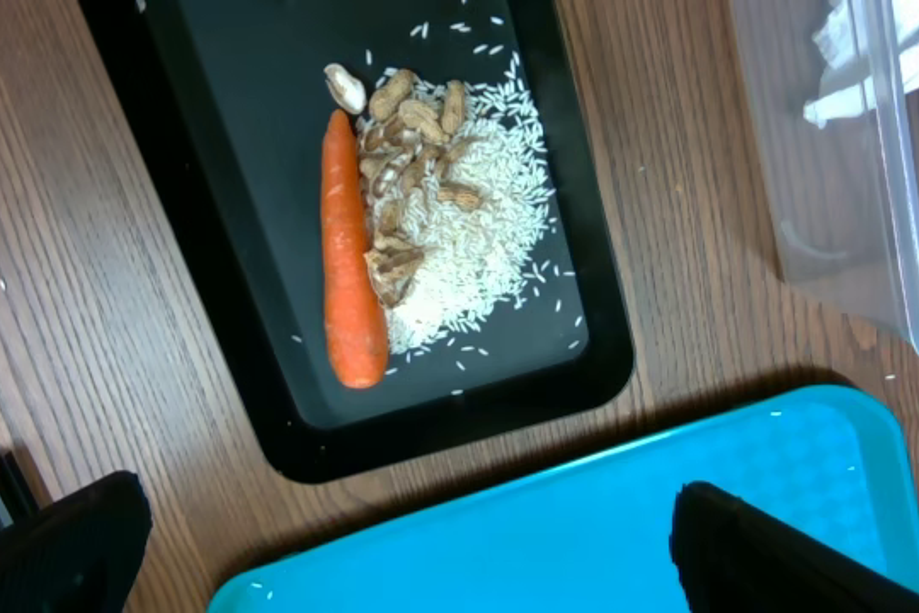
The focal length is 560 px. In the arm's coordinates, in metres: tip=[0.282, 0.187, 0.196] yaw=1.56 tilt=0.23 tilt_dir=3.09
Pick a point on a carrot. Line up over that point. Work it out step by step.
Carrot: at (354, 322)
Going straight down, the gripper lands at: (408, 295)
Error right in the picture ≈ -0.026 m
Error up in the picture ≈ -0.013 m
Picture right, in the arm's axes = (cos(yaw), sin(yaw)) = (cos(1.56), sin(1.56)) = (0.011, 1.000)
Picture up, in the arm's axes = (-sin(yaw), cos(yaw)) = (-1.000, 0.011)
Move = error right × picture right + error up × picture up = -0.026 × (0.011, 1.000) + (-0.013) × (-1.000, 0.011) = (0.013, -0.026) m
Goal = tip + move = (0.282, 0.187) + (0.013, -0.026) = (0.295, 0.161) m
Distance to move = √(0.013² + (-0.026)²) = 0.029 m
Lined up before moving (within 0.02 m)? 0.029 ≥ 0.02, so no
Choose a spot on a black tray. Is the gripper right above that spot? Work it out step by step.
Black tray: at (215, 62)
Going straight down, the gripper lands at: (408, 295)
Error right in the picture ≈ -0.095 m
Error up in the picture ≈ 0.109 m
Picture right, in the arm's axes = (cos(yaw), sin(yaw)) = (cos(1.56), sin(1.56)) = (0.011, 1.000)
Picture up, in the arm's axes = (-sin(yaw), cos(yaw)) = (-1.000, 0.011)
Move = error right × picture right + error up × picture up = -0.095 × (0.011, 1.000) + 0.109 × (-1.000, 0.011) = (-0.110, -0.094) m
Goal = tip + move = (0.282, 0.187) + (-0.110, -0.094) = (0.172, 0.093) m
Distance to move = √((-0.110)² + (-0.094)²) = 0.145 m
Lined up (within 0.02 m)? 0.145 ≥ 0.02, so no
